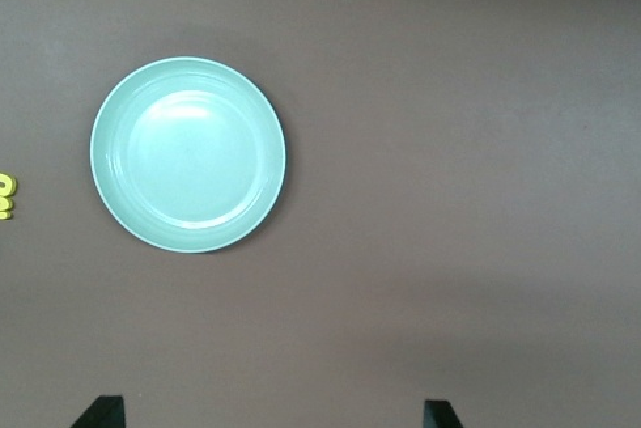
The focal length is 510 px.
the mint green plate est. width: 20.0 cm.
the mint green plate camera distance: 53.6 cm.
